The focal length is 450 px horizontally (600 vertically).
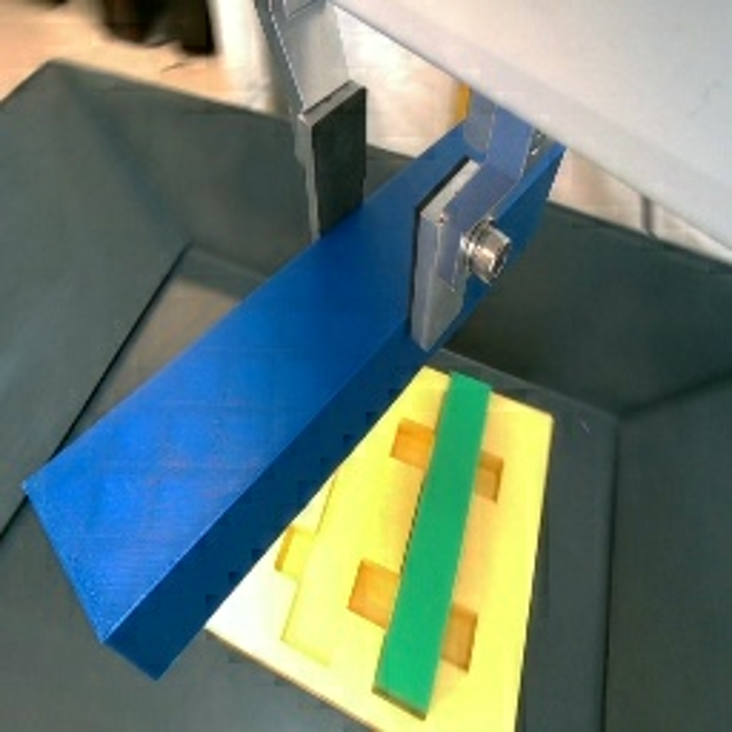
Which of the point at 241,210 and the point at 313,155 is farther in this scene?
the point at 241,210

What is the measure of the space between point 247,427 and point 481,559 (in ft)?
0.933

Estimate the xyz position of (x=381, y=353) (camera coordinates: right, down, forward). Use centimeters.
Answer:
(0.8, -0.3, 14.3)

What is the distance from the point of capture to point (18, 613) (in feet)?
1.289

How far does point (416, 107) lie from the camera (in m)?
0.510

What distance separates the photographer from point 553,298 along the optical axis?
0.427m

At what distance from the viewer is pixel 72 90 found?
1.646 feet

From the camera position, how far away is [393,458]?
0.393 meters

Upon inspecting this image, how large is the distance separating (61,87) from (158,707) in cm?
49.7

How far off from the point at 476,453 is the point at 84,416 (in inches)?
16.07

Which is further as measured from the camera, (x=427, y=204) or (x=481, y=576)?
(x=481, y=576)

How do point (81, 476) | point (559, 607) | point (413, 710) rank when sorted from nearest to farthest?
1. point (81, 476)
2. point (413, 710)
3. point (559, 607)

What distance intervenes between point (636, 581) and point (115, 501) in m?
0.412

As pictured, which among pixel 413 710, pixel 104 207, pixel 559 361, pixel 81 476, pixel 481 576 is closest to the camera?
pixel 81 476

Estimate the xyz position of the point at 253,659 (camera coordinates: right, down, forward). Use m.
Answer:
(-0.089, 0.186, 0.375)

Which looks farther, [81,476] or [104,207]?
[104,207]

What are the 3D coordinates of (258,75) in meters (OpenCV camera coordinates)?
(-0.113, -0.248, 0.506)

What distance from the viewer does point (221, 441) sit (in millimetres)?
122

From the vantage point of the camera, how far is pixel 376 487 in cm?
38.5

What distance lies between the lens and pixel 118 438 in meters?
0.120

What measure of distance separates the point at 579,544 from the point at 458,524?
15.2 cm

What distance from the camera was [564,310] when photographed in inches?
16.83

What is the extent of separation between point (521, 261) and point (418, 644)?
0.272 meters
